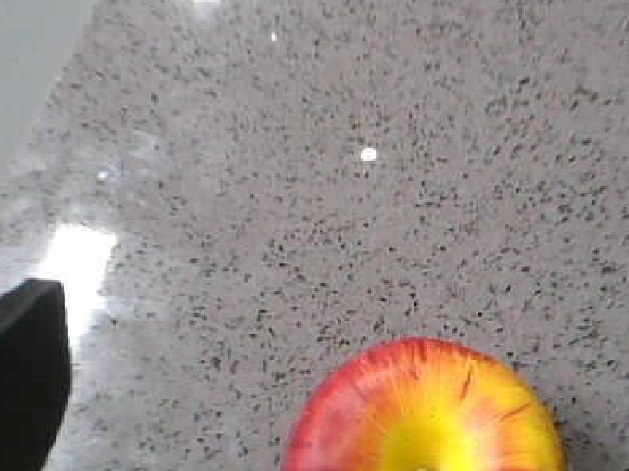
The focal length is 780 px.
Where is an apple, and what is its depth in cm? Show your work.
Location: (422, 455)
Opposite edges: (287, 443), (561, 443)
Size in pixels = 561 - 287 = 274 px
Real size ~ 6.5 cm
Depth = focal length * real size / size in pixels = 780 * 6.5 / 274 = 18.5 cm
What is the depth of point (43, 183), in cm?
29.3
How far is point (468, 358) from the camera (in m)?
0.20
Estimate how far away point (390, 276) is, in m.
0.27
